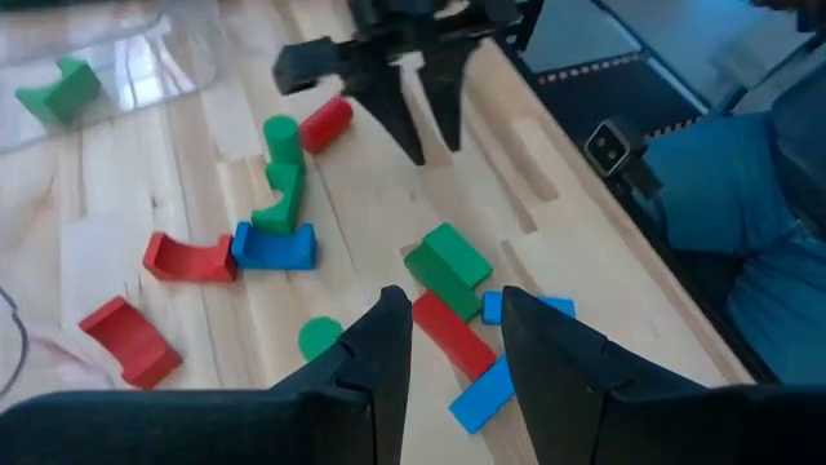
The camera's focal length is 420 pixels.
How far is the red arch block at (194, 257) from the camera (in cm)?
30.2
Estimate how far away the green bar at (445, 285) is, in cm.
34.9
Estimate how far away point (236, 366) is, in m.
0.308
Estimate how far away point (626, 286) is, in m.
0.378
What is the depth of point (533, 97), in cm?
49.8
